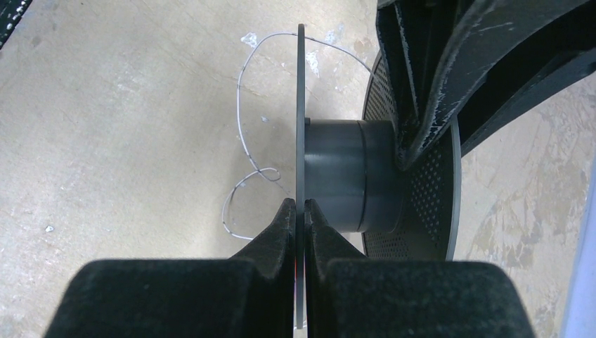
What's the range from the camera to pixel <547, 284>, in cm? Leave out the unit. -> 41.1
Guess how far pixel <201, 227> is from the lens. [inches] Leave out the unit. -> 11.5
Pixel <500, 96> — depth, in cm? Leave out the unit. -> 11.7
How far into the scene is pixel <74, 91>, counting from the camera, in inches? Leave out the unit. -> 10.6
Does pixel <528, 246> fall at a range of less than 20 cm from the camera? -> No.
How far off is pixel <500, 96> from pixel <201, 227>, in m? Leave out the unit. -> 0.259
